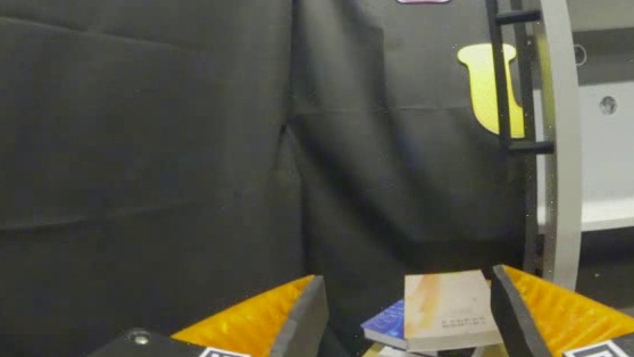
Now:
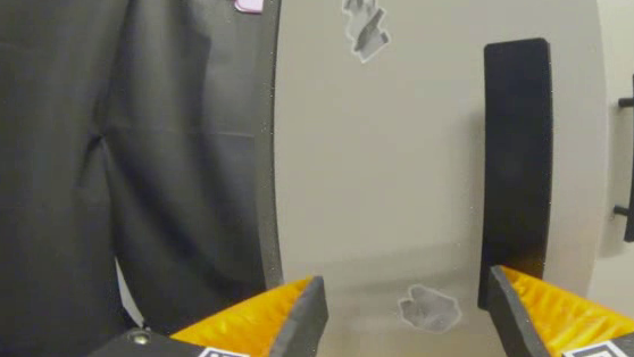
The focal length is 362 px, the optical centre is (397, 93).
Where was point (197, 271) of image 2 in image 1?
[382, 238]
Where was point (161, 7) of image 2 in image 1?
[327, 5]
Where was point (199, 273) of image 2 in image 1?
[384, 240]
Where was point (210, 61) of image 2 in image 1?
[386, 48]
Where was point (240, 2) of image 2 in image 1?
out of view
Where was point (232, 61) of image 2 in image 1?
[404, 46]
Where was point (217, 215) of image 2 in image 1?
[407, 182]
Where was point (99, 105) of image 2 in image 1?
[281, 95]
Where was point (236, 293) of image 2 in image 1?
[420, 254]
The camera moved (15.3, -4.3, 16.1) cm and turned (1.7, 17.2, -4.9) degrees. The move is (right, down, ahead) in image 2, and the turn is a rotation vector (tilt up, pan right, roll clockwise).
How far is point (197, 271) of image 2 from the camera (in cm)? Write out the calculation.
Match in image 1: (382, 238)
Lens distortion: too large to triangulate
Depth ≈ 72.0 cm
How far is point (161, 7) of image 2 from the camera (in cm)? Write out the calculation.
Match in image 1: (327, 5)
Lens distortion: too large to triangulate
Depth ≈ 85.7 cm
